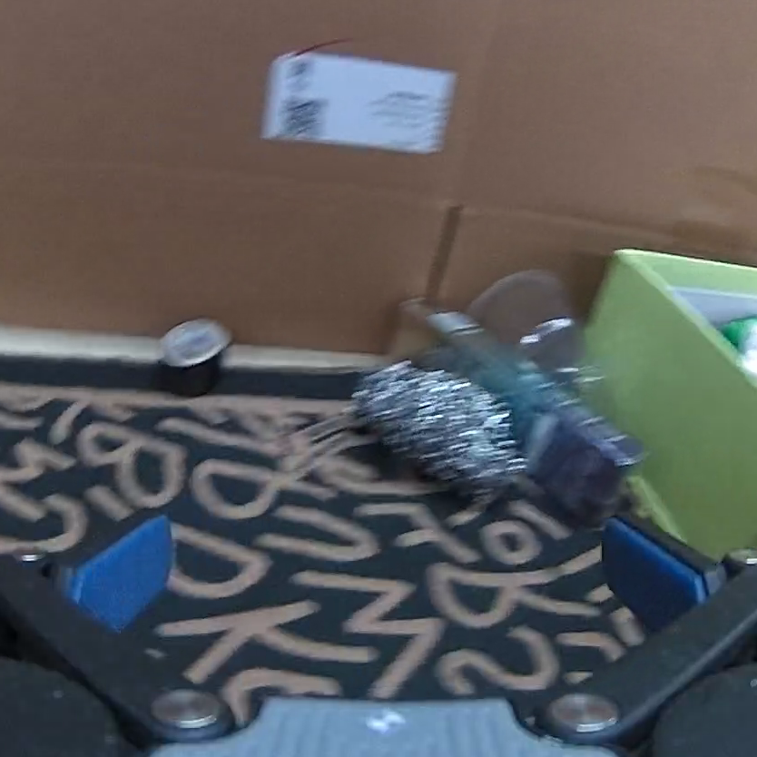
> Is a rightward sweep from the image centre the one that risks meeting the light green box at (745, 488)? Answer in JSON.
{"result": "yes"}
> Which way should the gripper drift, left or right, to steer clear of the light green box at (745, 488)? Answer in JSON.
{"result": "left"}
